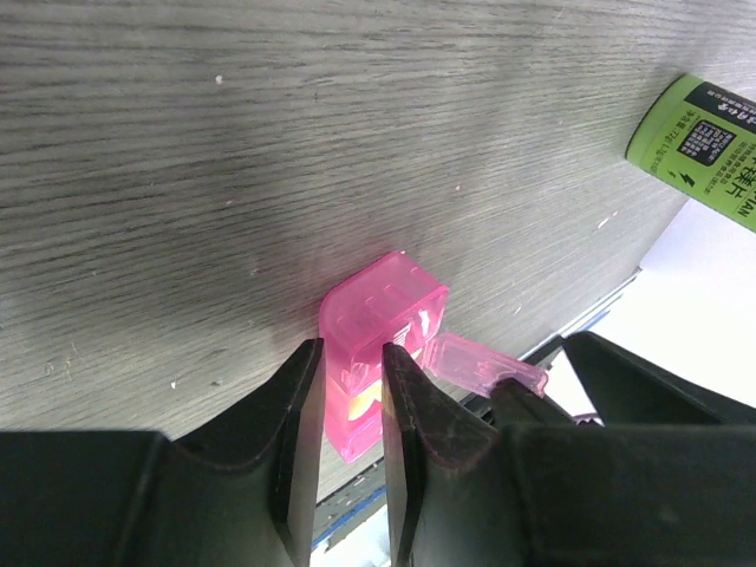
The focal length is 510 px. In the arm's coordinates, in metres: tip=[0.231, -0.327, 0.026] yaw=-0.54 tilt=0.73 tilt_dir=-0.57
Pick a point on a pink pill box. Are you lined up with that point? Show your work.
Pink pill box: pixel (384, 307)
Spot straight below the gripper: (346, 347)
Error right in the image ≈ 0.012 m
Error up in the image ≈ 0.012 m
Image right, in the arm's axes = (cos(yaw), sin(yaw)) = (cos(-0.54), sin(-0.54)) = (0.858, -0.514)
Image up, in the arm's axes = (-sin(yaw), cos(yaw)) = (0.514, 0.858)
Move = error right * image right + error up * image up = 0.012 * (0.858, -0.514) + 0.012 * (0.514, 0.858) = (0.016, 0.004) m
Target = tip + move = (0.231, -0.327) + (0.016, 0.004) = (0.247, -0.323) m
Length of the move = sqrt(0.016^2 + 0.004^2) = 0.016 m
Lined up (within 0.02 m)? 0.016 < 0.02, so yes
